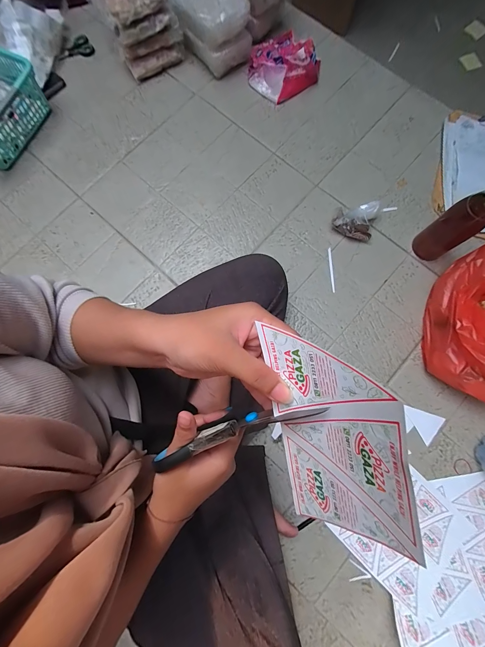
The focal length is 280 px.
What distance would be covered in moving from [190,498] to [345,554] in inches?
17.58

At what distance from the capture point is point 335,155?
676mm

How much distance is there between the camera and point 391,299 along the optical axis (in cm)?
60.1

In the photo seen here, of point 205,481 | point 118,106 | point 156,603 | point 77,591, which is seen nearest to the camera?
point 77,591

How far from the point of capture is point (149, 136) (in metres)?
0.69

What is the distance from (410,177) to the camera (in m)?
0.66

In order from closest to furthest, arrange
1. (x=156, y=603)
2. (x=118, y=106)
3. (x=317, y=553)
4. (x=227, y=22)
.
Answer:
(x=156, y=603) < (x=317, y=553) < (x=227, y=22) < (x=118, y=106)

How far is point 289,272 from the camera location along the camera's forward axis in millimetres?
621

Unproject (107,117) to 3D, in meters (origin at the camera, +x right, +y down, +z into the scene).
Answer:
(-0.345, -0.526, 0.707)

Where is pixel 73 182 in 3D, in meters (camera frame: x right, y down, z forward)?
(-0.406, -0.337, 0.662)

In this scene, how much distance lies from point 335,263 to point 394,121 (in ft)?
1.36

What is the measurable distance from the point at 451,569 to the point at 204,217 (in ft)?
2.78

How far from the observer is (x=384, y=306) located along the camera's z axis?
0.60 meters

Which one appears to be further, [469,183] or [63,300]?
[469,183]

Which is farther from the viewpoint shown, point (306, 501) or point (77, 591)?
point (306, 501)

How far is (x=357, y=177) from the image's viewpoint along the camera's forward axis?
658mm

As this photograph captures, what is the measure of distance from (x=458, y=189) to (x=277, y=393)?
75.4cm

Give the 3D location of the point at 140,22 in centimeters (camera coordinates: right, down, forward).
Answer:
(-23.1, -68.4, 62.7)

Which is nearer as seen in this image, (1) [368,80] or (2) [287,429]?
(2) [287,429]

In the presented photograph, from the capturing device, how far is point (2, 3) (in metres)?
0.65

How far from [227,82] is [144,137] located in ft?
0.87

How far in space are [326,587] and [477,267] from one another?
0.64 metres

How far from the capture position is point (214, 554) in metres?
0.39
